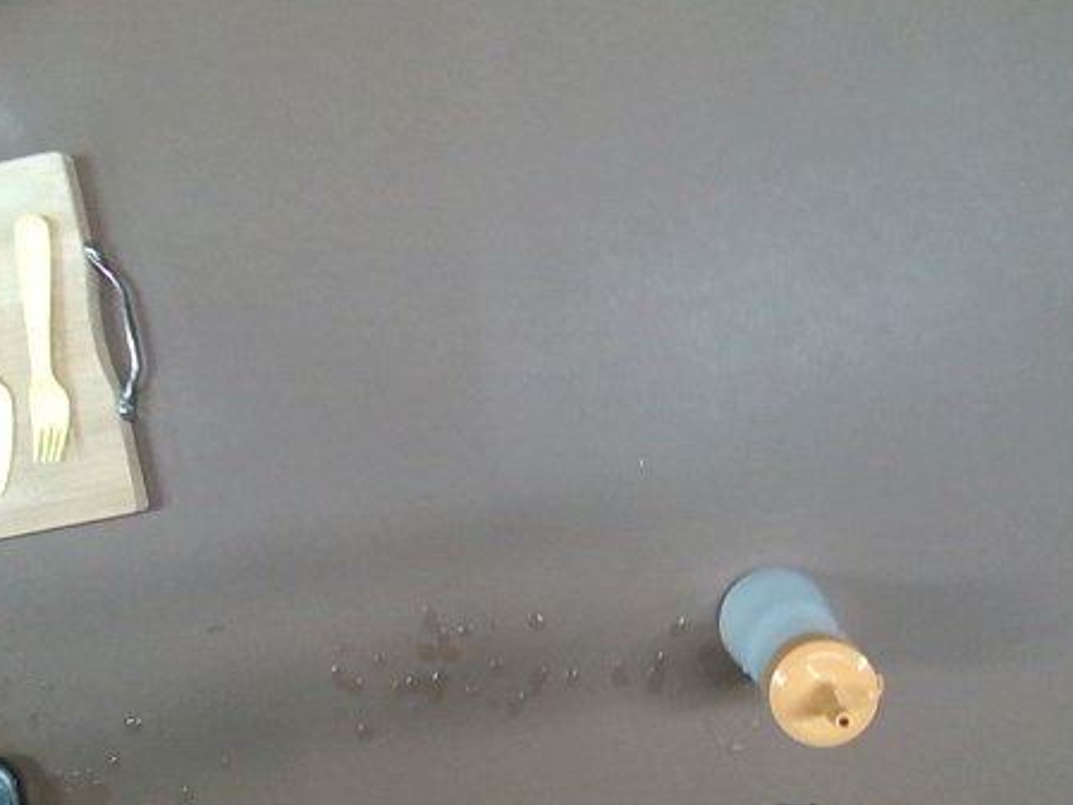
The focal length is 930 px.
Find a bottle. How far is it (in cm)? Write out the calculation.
Position in the image: (782, 634)
Edges: (760, 684), (840, 628)
Apparent span = √((840 - 760)² + (684 - 628)²) = 98 px
True span ≈ 5.0 cm
Distance from the camera = focal length · true span / apparent span = 930 · 5.0 / 98 = 47.4 cm
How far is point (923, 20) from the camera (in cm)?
57.0
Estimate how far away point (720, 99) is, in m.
0.58
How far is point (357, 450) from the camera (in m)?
0.61
